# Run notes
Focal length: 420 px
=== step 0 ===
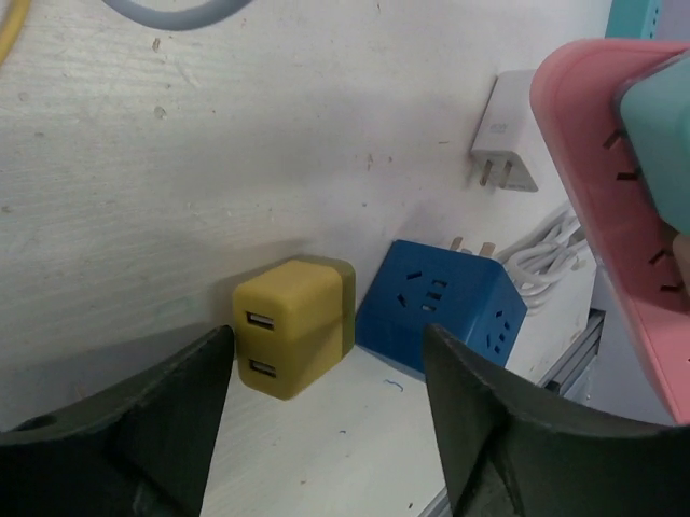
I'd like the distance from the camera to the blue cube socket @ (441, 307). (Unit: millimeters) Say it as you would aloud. One hundred eighty-seven millimetres.
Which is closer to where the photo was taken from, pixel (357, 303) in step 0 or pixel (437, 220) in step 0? Pixel (357, 303) in step 0.
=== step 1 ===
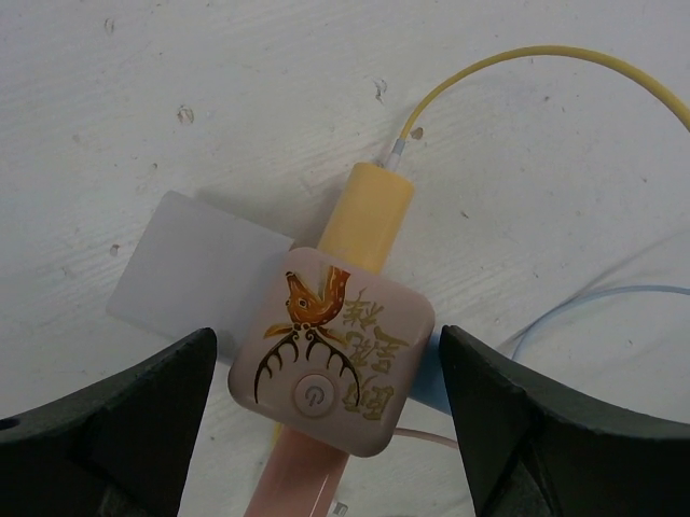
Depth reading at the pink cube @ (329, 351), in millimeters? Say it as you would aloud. One hundred thirty-five millimetres.
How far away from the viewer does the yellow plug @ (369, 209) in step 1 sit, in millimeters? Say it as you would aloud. One hundred sixty millimetres.
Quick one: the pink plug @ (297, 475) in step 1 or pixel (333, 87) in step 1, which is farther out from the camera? Pixel (333, 87) in step 1.
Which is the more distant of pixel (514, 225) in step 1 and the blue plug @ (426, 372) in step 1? Pixel (514, 225) in step 1.
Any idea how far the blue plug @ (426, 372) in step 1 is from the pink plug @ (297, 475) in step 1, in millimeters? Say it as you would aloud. Fifty-seven millimetres.
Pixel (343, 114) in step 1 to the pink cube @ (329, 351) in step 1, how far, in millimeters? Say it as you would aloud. One hundred sixteen millimetres.
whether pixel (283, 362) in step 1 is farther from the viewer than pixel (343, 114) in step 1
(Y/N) N.
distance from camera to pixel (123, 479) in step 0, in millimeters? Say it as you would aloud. Seventy-five millimetres.
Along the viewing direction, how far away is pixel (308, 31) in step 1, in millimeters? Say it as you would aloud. One hundred ninety millimetres.
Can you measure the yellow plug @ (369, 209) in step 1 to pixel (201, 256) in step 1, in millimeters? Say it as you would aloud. Sixty-seven millimetres.
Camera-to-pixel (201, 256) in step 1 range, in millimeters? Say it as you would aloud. One hundred sixty millimetres.
